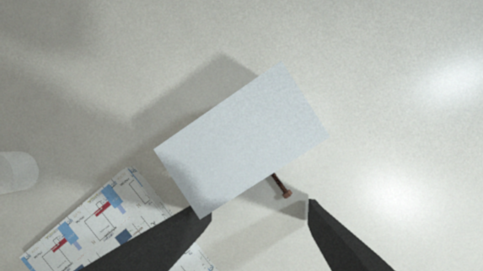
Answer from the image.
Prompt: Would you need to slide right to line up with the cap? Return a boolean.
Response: False

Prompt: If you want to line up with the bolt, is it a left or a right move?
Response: Right.

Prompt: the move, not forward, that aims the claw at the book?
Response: Left: 13.2 centimetres / down: 1.7 centimetres.

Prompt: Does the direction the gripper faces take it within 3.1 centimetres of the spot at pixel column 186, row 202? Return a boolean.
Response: False

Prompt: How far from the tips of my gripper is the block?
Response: 8.1 centimetres.

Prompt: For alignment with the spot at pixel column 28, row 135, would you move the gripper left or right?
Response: Left.

